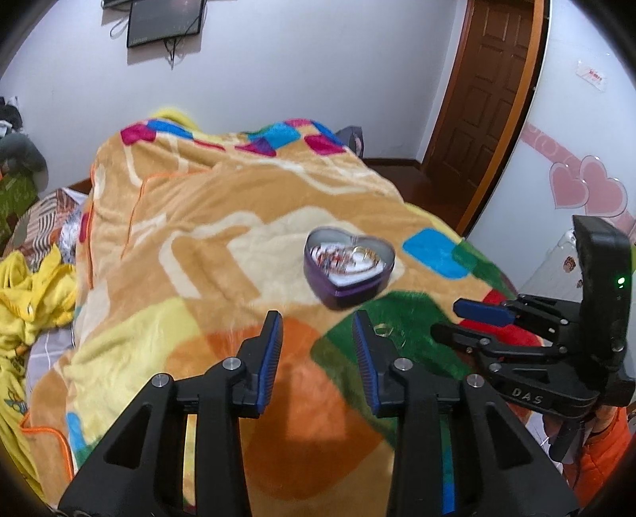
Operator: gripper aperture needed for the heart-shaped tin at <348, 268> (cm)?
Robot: I'd say 9.1 centimeters.
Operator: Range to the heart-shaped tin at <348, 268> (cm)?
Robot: 25.4 centimeters from the camera.
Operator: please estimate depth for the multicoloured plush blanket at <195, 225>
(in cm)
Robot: I'd estimate 28.8 centimeters.
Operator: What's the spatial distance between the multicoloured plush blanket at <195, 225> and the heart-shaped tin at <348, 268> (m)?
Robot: I'd say 0.201 meters.
